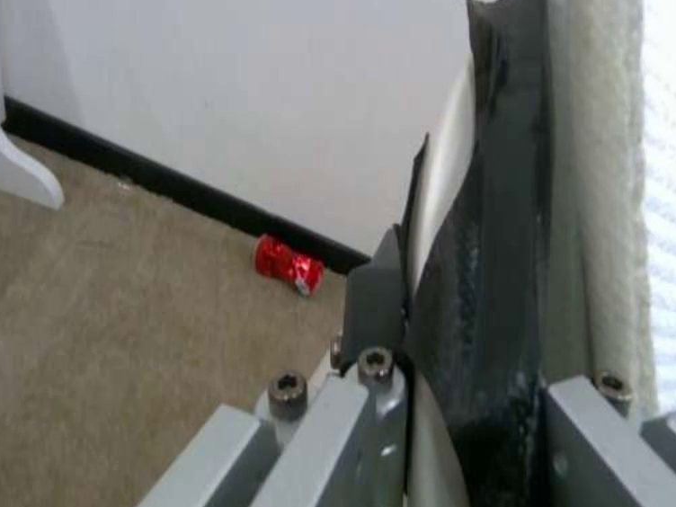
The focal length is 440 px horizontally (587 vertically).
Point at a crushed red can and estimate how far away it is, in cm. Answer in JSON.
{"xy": [289, 263], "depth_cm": 86.2}
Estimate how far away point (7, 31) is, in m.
0.720
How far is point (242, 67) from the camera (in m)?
0.756
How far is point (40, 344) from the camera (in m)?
0.622
